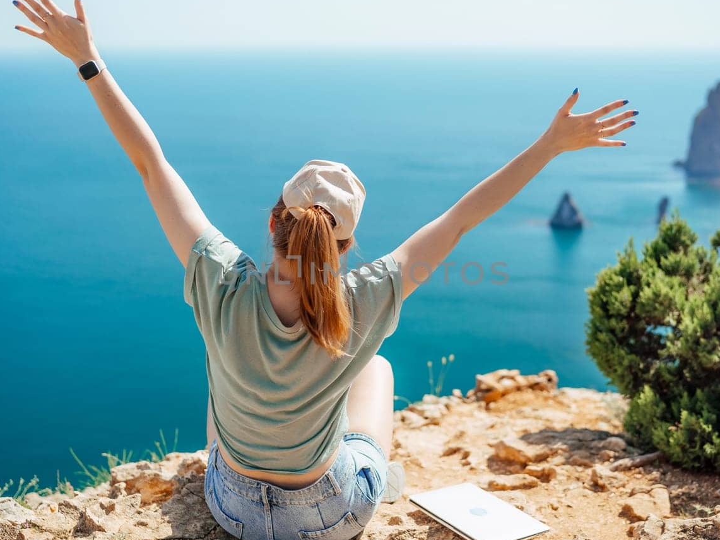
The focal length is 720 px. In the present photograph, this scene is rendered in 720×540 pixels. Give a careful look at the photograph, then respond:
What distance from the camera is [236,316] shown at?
5.89 feet

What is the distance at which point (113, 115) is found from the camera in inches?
76.7

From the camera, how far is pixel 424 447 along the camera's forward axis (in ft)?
12.5

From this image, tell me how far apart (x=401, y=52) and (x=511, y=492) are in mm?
41088

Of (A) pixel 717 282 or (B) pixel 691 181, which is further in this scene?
(B) pixel 691 181

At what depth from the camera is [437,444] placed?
12.8 ft

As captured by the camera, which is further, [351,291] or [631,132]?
[631,132]

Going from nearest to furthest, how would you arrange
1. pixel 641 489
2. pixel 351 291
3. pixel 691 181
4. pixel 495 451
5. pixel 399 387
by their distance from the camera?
1. pixel 351 291
2. pixel 641 489
3. pixel 495 451
4. pixel 399 387
5. pixel 691 181

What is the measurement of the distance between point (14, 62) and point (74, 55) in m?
12.8

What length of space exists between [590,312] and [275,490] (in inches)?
96.6

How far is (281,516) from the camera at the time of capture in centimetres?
206

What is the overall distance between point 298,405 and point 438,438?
2291 mm

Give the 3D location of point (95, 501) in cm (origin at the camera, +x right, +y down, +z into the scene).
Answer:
(-92, 81, 251)

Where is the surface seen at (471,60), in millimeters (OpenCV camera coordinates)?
(5700, -10768, 36936)

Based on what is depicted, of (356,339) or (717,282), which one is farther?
(717,282)

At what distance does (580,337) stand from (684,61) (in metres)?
41.8

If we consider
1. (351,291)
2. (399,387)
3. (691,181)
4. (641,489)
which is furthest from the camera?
(691,181)

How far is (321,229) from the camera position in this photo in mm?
1721

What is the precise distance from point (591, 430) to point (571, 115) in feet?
7.30

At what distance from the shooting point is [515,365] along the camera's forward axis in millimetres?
12746

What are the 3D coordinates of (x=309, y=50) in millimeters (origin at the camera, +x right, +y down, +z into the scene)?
(-2082, -9057, 29648)

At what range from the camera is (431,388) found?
5624 mm

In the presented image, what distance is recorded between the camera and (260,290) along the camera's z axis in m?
1.81
